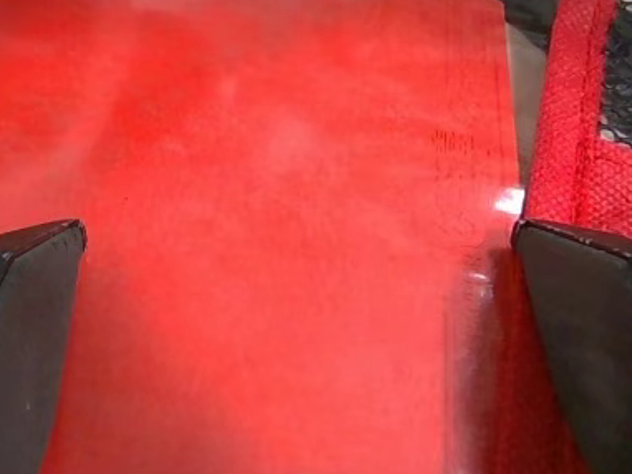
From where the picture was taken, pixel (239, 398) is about 9.8 centimetres away.
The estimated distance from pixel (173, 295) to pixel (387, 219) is 3.9 centimetres.
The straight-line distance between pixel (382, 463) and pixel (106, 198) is 6.6 centimetres.
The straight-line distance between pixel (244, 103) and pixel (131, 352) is 5.9 centimetres.
